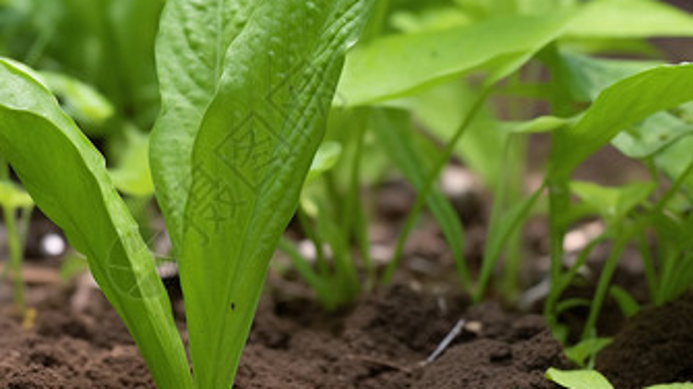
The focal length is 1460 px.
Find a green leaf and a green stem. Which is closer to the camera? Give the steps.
Green leaf: pixel (272, 133), depth ~ 43.2 cm
Green stem: pixel (429, 187), depth ~ 59.9 cm
Compare the depths: 43.2 < 59.9
Closer to the camera: green leaf
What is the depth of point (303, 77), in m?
0.429
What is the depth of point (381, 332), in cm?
57.8
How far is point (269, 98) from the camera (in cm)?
43.0
